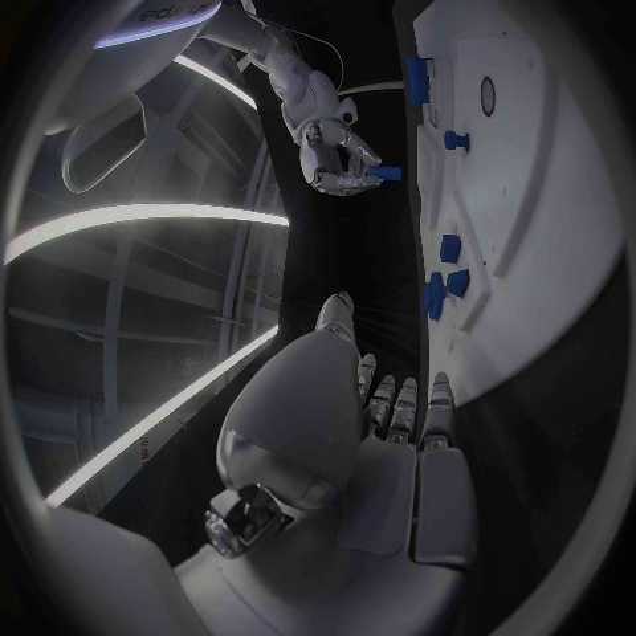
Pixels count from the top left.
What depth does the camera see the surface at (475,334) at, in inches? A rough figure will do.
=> around 4 in
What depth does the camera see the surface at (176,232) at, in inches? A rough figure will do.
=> around 62 in
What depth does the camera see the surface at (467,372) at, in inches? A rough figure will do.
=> around 5 in
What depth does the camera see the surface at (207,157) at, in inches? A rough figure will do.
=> around 73 in
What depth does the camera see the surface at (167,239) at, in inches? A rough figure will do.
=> around 58 in
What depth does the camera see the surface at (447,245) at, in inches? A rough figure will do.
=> around 5 in
